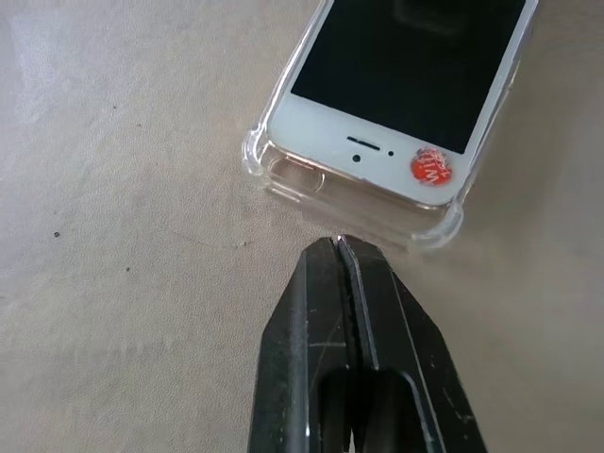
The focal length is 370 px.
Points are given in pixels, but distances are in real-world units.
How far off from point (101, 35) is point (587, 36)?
160 millimetres

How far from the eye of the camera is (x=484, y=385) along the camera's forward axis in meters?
0.091

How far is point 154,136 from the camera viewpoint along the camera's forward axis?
0.120 metres

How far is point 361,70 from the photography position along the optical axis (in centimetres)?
10.7

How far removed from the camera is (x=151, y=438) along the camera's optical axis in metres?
0.096

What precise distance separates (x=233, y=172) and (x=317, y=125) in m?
0.029

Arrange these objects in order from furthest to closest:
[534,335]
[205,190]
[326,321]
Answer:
1. [205,190]
2. [534,335]
3. [326,321]

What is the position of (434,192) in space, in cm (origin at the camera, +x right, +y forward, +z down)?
(3.4, 9.5, -0.9)

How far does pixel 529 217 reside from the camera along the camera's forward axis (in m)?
0.101

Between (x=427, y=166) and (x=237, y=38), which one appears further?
(x=237, y=38)

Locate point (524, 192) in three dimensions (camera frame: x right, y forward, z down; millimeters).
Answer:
(62, 103, -9)

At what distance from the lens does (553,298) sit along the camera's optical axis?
0.095 metres

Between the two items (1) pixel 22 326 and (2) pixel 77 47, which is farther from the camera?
(2) pixel 77 47

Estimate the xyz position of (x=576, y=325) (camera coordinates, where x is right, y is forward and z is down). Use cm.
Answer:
(6.9, 9.3, 2.5)

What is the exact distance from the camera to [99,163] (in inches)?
4.71

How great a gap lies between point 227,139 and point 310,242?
0.042 meters

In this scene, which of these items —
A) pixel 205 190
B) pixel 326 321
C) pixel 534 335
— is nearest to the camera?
pixel 326 321

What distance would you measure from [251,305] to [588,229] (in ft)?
0.304

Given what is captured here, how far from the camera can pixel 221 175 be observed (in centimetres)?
11.5

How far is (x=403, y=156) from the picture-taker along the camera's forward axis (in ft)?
0.325

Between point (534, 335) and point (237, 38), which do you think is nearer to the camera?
point (534, 335)

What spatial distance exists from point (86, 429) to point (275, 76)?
0.382 ft
